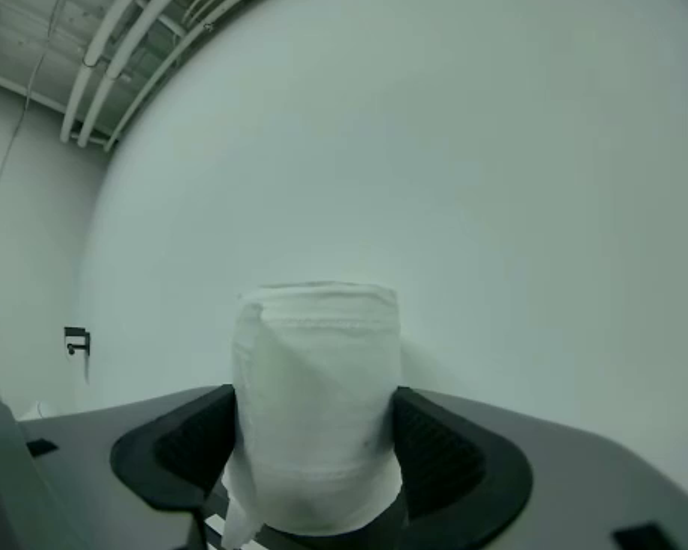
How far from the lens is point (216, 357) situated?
217mm

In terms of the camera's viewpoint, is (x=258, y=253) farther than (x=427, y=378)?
Yes

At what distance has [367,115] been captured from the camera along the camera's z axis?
190 mm

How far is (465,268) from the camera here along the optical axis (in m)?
0.140

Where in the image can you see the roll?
(313, 392)

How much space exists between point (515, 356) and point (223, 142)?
0.428m

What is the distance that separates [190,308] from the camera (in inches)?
9.88

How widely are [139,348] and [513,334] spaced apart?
1.729 feet

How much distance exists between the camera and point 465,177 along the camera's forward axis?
0.147 m

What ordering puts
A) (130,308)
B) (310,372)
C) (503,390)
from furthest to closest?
(130,308), (503,390), (310,372)

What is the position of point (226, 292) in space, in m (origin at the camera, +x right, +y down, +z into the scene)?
(-0.128, 0.019, 0.225)

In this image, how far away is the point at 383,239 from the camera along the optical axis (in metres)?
0.165

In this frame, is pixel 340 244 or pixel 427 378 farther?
pixel 340 244

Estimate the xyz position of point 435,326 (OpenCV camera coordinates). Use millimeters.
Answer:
(60, 33, 142)

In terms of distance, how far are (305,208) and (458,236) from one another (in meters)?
0.128

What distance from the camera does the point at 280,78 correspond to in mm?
270

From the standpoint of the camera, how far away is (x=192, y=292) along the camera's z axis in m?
0.255

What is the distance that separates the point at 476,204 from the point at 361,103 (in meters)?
0.150
